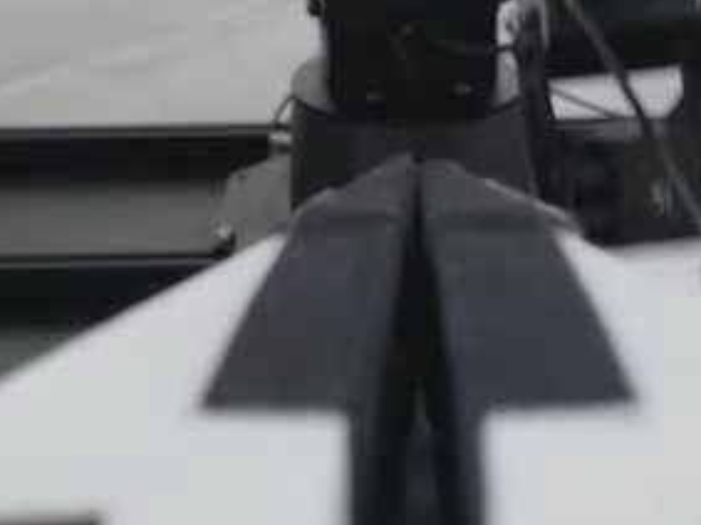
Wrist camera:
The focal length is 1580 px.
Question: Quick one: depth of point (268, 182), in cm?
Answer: 84 cm

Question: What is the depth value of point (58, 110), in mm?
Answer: 1017 mm

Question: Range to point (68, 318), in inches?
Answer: 30 in

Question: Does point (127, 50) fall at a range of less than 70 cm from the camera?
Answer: nope

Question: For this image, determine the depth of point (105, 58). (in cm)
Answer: 100 cm

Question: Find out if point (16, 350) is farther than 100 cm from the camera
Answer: nope

